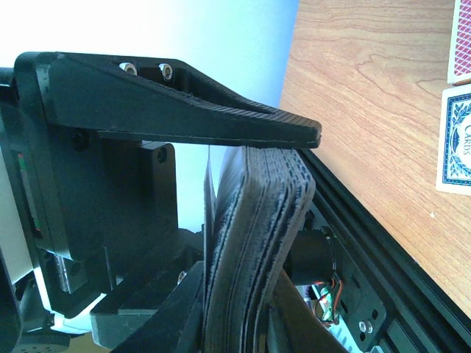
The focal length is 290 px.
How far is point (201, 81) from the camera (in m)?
0.124
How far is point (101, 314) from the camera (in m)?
0.119
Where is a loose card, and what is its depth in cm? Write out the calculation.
Location: (456, 140)
Edges: (453, 86), (453, 193)
Size in pixels = 193 - 86 = 107 px
Real size ≈ 6.5 cm
Depth = focal length × real size / size in pixels = 290 × 6.5 / 107 = 17.6 cm
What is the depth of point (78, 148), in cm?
10.3
